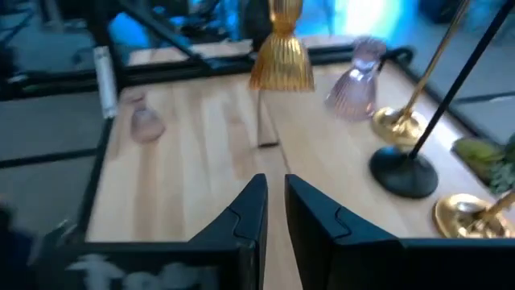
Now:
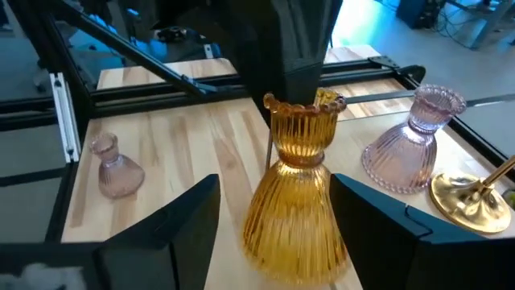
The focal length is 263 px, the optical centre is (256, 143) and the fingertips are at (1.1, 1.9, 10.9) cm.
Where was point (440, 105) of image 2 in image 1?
[372, 48]
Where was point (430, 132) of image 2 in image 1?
[370, 68]
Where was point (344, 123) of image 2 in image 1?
[318, 78]
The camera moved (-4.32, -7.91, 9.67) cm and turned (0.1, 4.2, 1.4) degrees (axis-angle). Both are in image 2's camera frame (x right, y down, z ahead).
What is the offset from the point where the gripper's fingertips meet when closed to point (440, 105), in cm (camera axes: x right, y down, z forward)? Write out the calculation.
Same point in image 1: (372, 48)
Lens distortion: small
With the camera's turn undone = (372, 48) rotated by (-0.1, -4.2, -1.4) degrees = (347, 49)
Shift in x = 347 - 440 = -93 px
Pixels from centre = 347 - 256 = 91 px
Depth = (focal length × move right - pixels from centre × move ahead) / shift = (263 × (-4.32) - 91 × 9.67) / (-93) = (-1136.16 - 879.97) / (-93) = -2016.13 / (-93) = 21.7 cm
Right of the camera ≈ 15.4 cm
Down from the camera ≈ -3.1 cm
From the fingertips = (right, down, depth) - fingertips = (15.4, -3.1, 21.7) - (1.1, 1.9, 10.9) = (14.3, -5.0, 10.8) cm
Would the fingertips close on that exact spot? no
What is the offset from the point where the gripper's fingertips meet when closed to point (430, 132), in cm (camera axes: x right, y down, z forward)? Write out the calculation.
Same point in image 1: (370, 68)
Lens distortion: small
With the camera's turn undone = (370, 68) rotated by (-0.1, -4.2, -1.4) degrees = (346, 68)
Shift in x = 346 - 430 = -84 px
Pixels from centre = 346 - 256 = 90 px
Depth = (focal length × move right - pixels from centre × move ahead) / shift = (263 × (-4.32) - 90 × 9.67) / (-84) = (-1136.16 - 870.3) / (-84) = -2006.46 / (-84) = 23.9 cm
Right of the camera ≈ 16.1 cm
Down from the camera ≈ -1.0 cm
From the fingertips = (right, down, depth) - fingertips = (16.1, -1.0, 23.9) - (1.1, 1.9, 10.9) = (15.0, -2.9, 13.0) cm
Would the fingertips close on that exact spot? no
